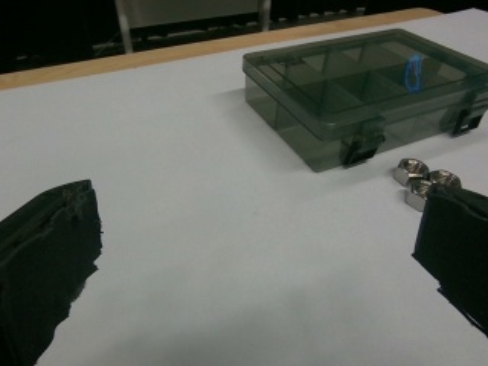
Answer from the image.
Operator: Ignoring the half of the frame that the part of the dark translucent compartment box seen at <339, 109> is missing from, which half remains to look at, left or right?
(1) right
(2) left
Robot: (1) right
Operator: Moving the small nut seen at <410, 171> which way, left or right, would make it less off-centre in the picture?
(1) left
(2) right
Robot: (1) left
